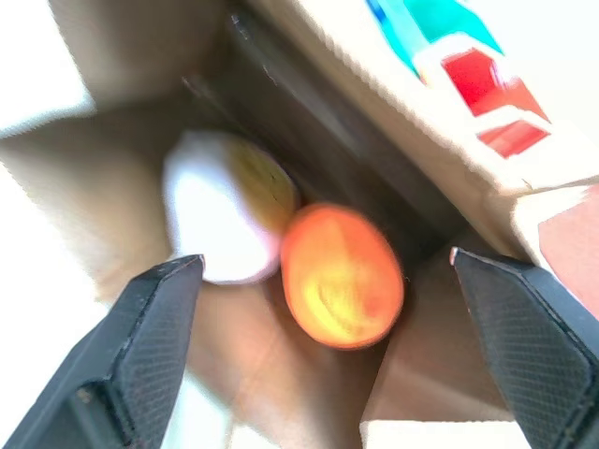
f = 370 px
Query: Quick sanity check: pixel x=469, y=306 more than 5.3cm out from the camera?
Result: Yes.
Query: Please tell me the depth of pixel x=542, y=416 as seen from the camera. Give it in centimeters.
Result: 6.9cm.
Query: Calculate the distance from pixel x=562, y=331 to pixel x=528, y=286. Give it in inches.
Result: 0.4in.
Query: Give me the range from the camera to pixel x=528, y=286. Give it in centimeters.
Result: 7.1cm.
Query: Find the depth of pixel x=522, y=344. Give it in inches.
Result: 2.8in.
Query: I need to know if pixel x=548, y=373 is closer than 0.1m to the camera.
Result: Yes.
